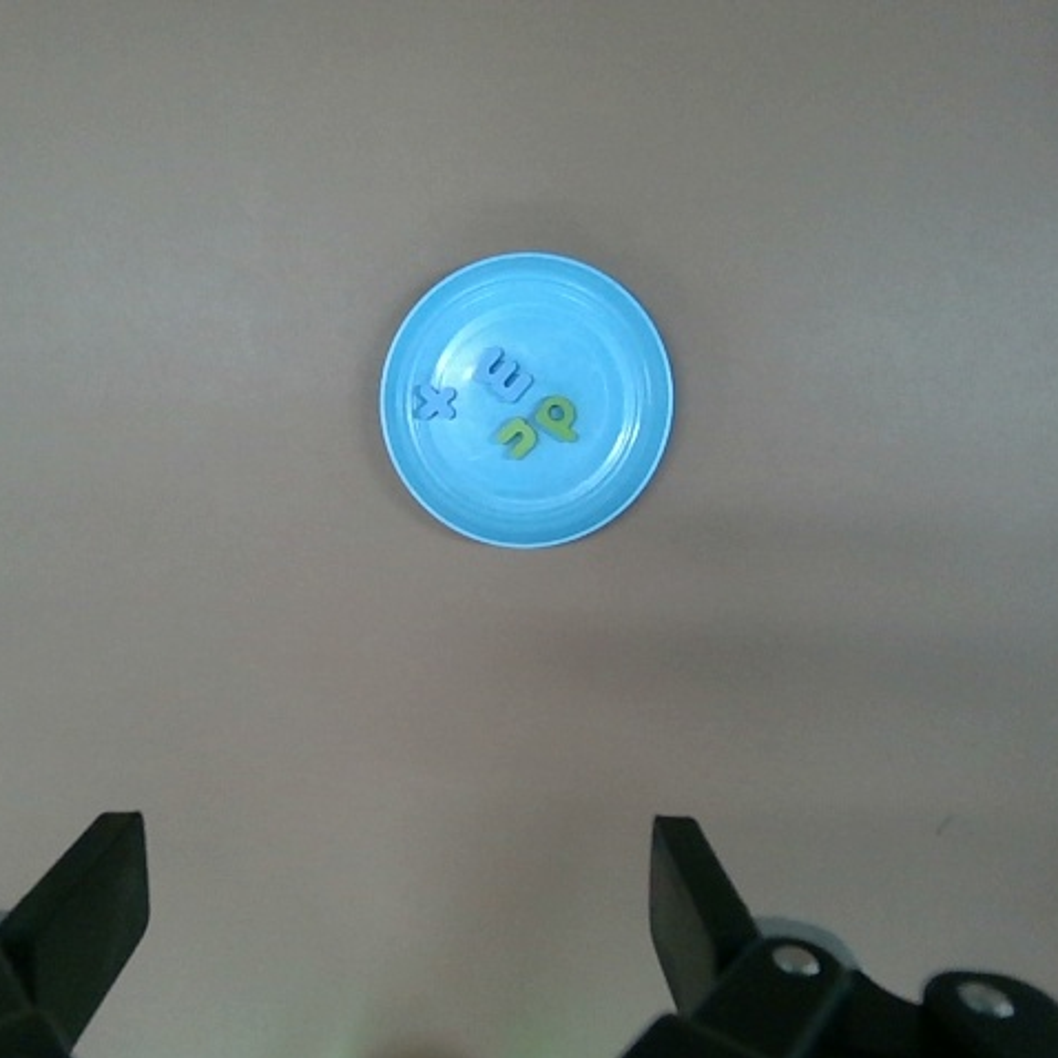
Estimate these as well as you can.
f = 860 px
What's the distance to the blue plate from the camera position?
approx. 601 millimetres
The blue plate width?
approx. 199 millimetres
